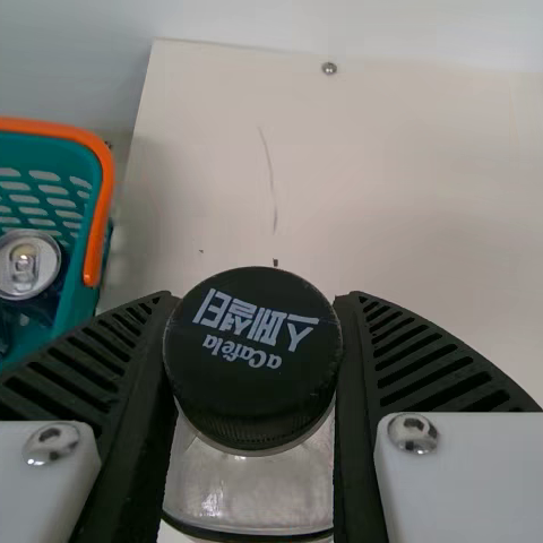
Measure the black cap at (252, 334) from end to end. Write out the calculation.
Physical span ≈ 4.2 cm
Edge pixels: (252, 267), (252, 449)
Span in pixels = 449 - 267 = 182 px
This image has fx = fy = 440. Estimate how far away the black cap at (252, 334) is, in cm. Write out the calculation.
Distance = focal length × physical span / span in pixels = 440 × 4.2 / 182 = 10.2 cm
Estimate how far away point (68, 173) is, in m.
0.355
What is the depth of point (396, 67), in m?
0.435
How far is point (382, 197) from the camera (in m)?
0.378
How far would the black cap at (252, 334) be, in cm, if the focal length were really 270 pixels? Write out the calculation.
Distance = focal length × physical span / span in pixels = 270 × 4.2 / 182 = 6.2 cm
